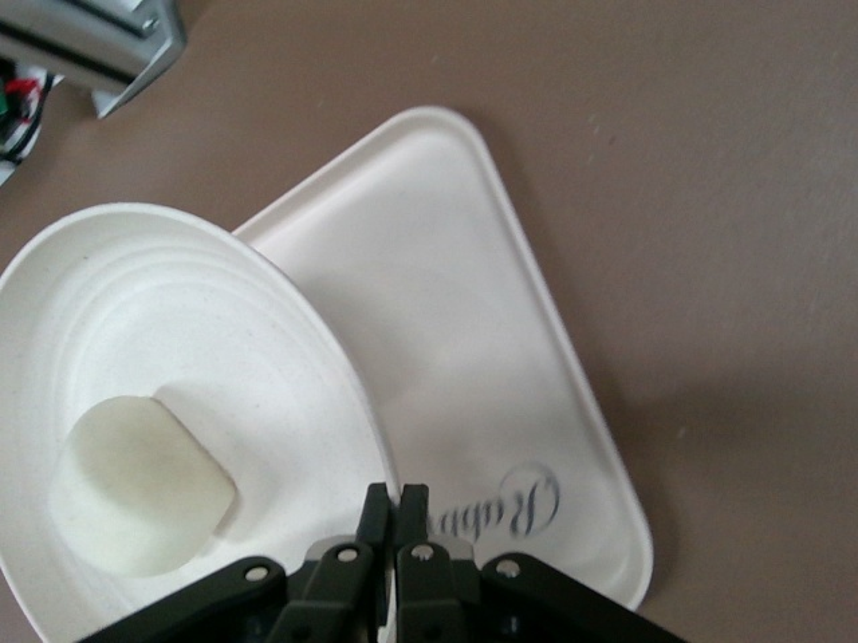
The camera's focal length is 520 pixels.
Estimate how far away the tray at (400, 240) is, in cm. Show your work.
Real span ≈ 23.0 cm
Edges: (339, 157), (637, 604)
Span in pixels = √((637 - 339)² + (604 - 157)²) = 537 px
Depth = focal length × real span / span in pixels = 520 × 23.0 / 537 = 22.3 cm
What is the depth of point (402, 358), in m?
0.242
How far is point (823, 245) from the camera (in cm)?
17.2
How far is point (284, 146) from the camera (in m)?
0.278
